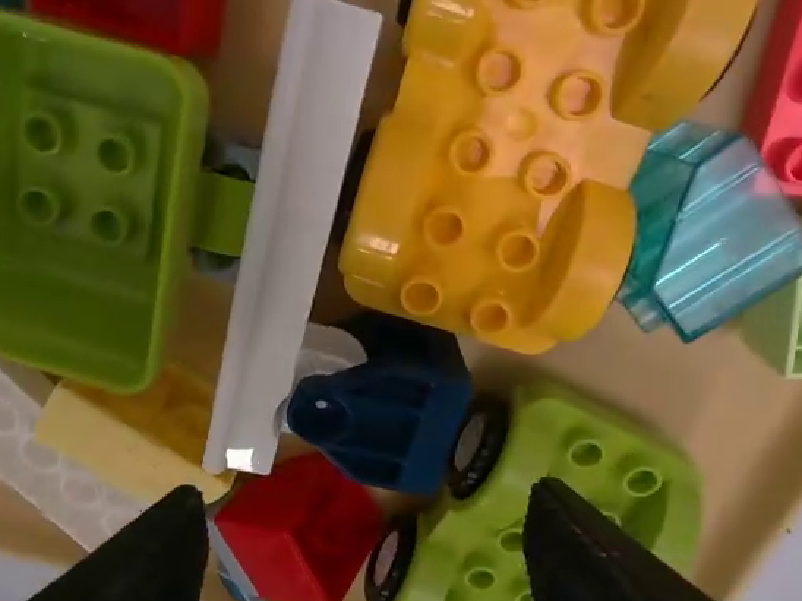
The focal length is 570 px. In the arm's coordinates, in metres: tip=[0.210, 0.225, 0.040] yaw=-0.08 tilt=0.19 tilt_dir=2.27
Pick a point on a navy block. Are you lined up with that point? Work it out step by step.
Navy block: pixel (390, 410)
Where the gripper would land: (388, 409)
Gap right in the picture ≈ 0.001 m
Gap up in the picture ≈ 0.000 m
Picture right, in the arm's axes = (cos(yaw), sin(yaw)) = (cos(-0.08), sin(-0.08)) = (0.997, -0.080)
Picture up, in the arm's axes = (-sin(yaw), cos(yaw)) = (0.080, 0.997)
Move = gap right × picture right + gap up × picture up = 0.001 × (0.997, -0.080) + 0.000 × (0.080, 0.997) = (0.001, 0.000) m
Goal = tip + move = (0.210, 0.225) + (0.001, 0.000) = (0.211, 0.225) m
Length of the move = √(0.001² + 0.000²) = 0.001 m
Lined up (within 0.02 m)? 0.001 < 0.02, so yes
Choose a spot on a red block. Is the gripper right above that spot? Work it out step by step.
Red block: pixel (303, 533)
Where the gripper would land: (388, 409)
Gap right in the picture ≈ -0.024 m
Gap up in the picture ≈ -0.047 m
Picture right, in the arm's axes = (cos(yaw), sin(yaw)) = (cos(-0.08), sin(-0.08)) = (0.997, -0.080)
Picture up, in the arm's axes = (-sin(yaw), cos(yaw)) = (0.080, 0.997)
Move = gap right × picture right + gap up × picture up = -0.024 × (0.997, -0.080) + (-0.047) × (0.080, 0.997) = (-0.028, -0.045) m
Goal = tip + move = (0.210, 0.225) + (-0.028, -0.045) = (0.182, 0.180) m
Length of the move = √((-0.028)² + (-0.045)²) = 0.053 m
Lined up (within 0.02 m)? 0.053 ≥ 0.02, so no
